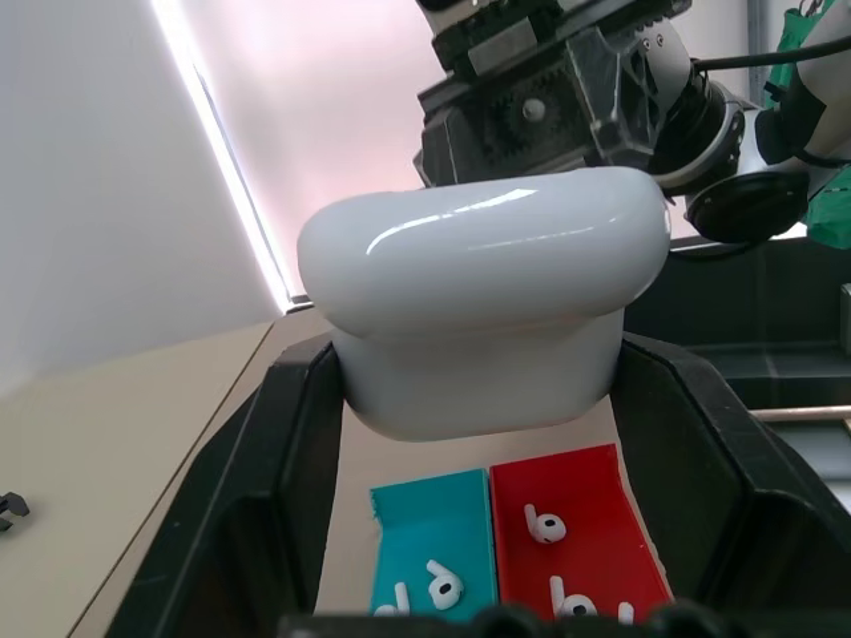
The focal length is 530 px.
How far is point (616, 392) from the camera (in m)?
0.094
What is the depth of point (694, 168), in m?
0.294
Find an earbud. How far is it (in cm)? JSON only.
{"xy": [447, 588], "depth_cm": 25.9}
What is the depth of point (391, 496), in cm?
30.3
